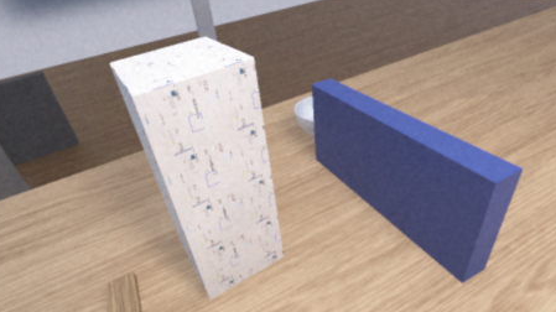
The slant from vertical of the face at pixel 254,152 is 0 deg.
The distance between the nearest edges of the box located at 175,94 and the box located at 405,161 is 5.2in.
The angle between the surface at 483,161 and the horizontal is 0 deg.
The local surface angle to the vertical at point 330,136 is 0 deg.
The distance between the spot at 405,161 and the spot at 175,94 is 9.2in.
